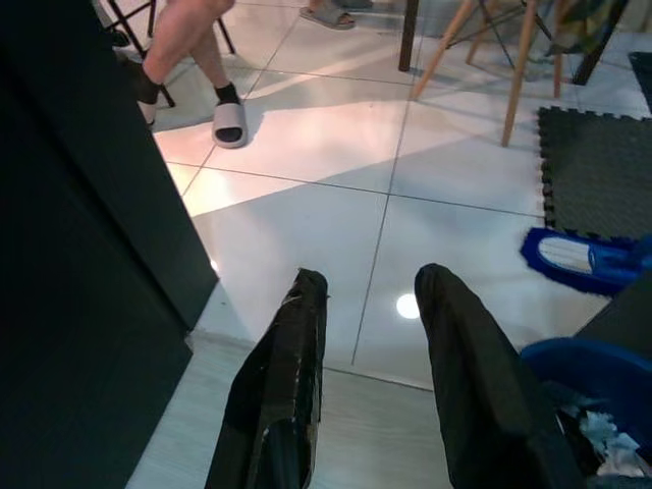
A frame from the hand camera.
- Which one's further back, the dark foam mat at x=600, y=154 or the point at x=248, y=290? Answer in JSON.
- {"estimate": "dark foam mat at x=600, y=154"}
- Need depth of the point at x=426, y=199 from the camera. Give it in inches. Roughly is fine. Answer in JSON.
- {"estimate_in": 42}
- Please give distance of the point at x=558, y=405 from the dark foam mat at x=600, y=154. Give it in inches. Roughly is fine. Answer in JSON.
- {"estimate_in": 33}
